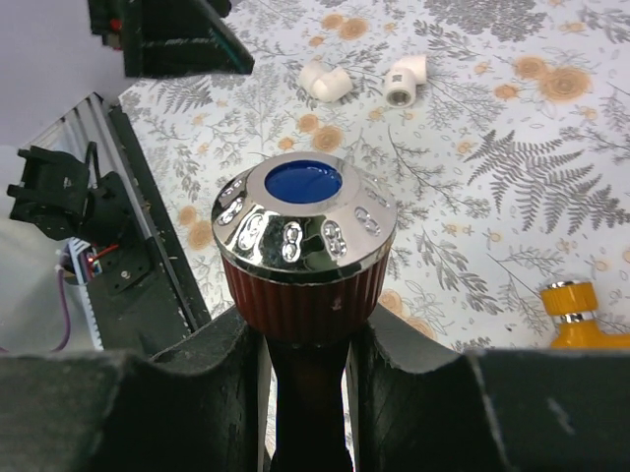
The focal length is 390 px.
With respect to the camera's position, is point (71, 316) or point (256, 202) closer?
point (256, 202)

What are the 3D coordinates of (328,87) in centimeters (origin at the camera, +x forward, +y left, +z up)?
(47.3, -1.8, 18.5)

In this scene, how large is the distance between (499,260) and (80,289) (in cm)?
52.9

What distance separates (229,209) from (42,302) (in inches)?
23.76

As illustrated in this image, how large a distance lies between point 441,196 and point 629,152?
0.568 ft

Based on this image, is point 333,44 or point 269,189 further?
point 333,44

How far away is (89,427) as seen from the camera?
1.19 inches

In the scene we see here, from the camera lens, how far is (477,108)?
429 mm

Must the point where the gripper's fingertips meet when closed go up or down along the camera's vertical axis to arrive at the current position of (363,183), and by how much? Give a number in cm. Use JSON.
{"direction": "up", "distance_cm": 2.9}

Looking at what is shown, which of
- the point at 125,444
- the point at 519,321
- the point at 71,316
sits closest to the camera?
the point at 125,444

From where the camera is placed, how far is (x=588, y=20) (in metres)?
0.42

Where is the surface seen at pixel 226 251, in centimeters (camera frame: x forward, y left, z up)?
(7.5, 1.7, -0.3)

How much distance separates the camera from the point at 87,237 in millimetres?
495

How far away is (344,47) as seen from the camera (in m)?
0.53

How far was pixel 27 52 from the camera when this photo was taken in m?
0.60

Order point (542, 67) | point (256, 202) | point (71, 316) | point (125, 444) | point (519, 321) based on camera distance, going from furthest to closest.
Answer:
point (71, 316) > point (542, 67) > point (519, 321) > point (256, 202) > point (125, 444)

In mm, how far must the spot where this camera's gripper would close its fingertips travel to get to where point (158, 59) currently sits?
185

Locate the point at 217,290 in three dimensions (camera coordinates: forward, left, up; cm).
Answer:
(45.7, 11.4, -6.3)

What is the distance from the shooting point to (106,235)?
507 millimetres

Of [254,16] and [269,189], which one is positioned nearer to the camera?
[269,189]

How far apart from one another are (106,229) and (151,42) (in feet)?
1.11

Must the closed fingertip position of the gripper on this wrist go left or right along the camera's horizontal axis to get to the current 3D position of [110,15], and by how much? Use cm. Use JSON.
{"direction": "left", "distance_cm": 12.1}

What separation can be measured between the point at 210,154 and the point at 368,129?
0.23 m

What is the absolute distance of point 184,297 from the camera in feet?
1.57

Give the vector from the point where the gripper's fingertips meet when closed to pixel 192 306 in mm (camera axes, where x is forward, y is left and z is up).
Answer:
(320, 145, -67)

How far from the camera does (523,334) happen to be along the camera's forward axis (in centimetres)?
33.6

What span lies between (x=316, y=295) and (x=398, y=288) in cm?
32.6
